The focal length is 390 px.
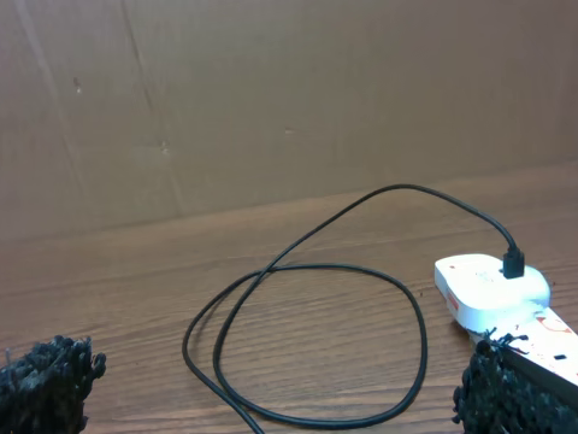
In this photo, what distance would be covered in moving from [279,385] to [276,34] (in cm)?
44.7

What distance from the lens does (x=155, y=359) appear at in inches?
14.23

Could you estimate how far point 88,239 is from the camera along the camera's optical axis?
2.042ft

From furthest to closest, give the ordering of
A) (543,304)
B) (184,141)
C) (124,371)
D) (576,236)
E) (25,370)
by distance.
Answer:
(184,141), (576,236), (124,371), (543,304), (25,370)

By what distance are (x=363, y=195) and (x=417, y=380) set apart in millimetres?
355

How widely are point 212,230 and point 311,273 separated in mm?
198

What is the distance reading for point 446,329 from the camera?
0.342 meters

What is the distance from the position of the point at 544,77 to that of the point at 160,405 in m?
0.643

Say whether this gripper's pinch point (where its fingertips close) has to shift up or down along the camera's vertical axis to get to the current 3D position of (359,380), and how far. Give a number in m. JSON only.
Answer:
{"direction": "down", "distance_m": 0.094}

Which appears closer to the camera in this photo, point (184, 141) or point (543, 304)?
point (543, 304)

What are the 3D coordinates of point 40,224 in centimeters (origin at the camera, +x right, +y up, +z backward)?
(-42.0, -1.3, -64.8)

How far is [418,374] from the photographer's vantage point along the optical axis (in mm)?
303

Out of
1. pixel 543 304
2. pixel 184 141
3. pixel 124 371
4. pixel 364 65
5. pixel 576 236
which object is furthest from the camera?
pixel 184 141

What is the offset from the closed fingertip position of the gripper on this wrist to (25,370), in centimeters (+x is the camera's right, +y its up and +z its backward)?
(-4.7, 0.6, 2.4)

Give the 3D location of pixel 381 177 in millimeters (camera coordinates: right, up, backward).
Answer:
(147, 63, -628)

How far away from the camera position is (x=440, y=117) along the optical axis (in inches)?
23.17

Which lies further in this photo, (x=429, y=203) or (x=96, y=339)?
(x=429, y=203)

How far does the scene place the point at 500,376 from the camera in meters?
0.082

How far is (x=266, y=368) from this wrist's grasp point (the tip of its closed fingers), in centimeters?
25.7

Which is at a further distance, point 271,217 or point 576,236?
point 271,217

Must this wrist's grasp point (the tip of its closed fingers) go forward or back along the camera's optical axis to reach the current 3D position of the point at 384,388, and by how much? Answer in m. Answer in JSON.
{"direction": "forward", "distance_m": 0.204}

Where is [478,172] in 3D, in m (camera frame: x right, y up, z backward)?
(0.303, 0.070, -0.627)

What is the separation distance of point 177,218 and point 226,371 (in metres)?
0.359

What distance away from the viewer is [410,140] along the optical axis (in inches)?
23.74

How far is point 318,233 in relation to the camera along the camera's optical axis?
531 mm

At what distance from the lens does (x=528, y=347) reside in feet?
0.916

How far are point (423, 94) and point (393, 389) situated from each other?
0.432 m
